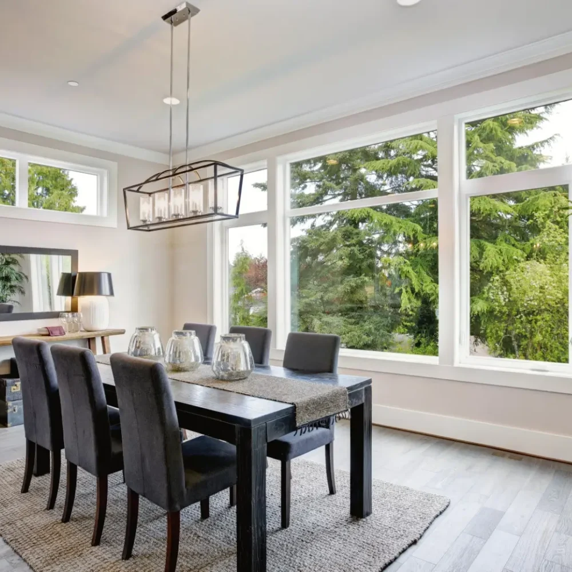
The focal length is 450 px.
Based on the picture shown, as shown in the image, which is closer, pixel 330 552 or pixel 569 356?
pixel 330 552

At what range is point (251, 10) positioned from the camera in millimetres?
2734

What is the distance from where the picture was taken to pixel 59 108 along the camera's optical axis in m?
4.24

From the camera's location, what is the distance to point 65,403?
229 cm

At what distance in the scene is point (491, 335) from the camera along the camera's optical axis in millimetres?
3605

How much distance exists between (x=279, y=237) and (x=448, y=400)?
2.32 metres

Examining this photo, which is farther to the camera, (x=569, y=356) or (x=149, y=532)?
(x=569, y=356)

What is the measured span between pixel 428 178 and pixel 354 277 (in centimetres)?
113

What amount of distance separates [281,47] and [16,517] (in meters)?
3.31

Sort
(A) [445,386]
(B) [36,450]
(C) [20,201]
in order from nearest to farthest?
(B) [36,450] < (A) [445,386] < (C) [20,201]

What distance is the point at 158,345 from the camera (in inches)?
113

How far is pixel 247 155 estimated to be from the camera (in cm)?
509

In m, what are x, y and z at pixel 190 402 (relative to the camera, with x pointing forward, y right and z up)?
(2.01, -0.42, -0.52)

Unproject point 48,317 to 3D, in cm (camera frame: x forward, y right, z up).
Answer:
(466, -245, -32)

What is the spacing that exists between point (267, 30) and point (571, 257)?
262 centimetres

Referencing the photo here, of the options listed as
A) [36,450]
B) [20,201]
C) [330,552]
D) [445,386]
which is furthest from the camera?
[20,201]

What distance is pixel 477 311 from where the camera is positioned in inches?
144

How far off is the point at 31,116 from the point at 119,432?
11.6ft

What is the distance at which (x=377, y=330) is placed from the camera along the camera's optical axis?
4242 mm

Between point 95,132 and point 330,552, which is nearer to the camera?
point 330,552

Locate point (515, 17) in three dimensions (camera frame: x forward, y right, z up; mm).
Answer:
(2830, 1432, 1679)

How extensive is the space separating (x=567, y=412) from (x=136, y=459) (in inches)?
113

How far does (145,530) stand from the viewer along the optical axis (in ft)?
7.49
